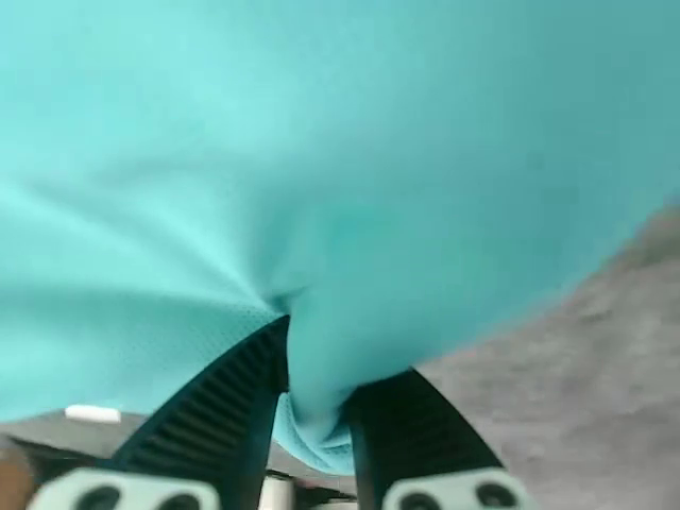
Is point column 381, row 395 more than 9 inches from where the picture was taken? No.
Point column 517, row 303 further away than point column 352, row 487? No.
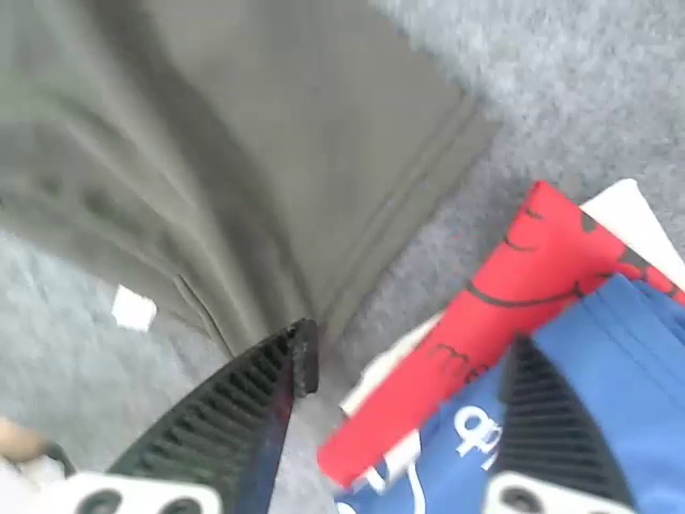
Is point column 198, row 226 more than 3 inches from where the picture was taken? Yes.
